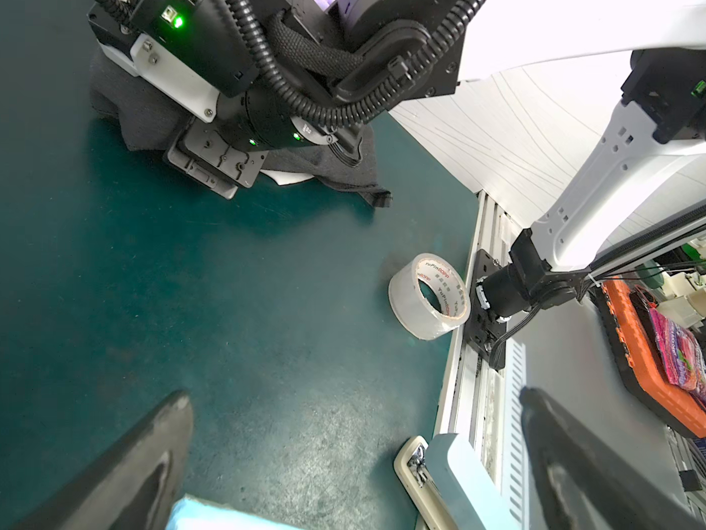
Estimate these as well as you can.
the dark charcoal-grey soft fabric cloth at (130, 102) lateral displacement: left: 0.20 m
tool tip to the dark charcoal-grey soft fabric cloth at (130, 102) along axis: 0.25 m
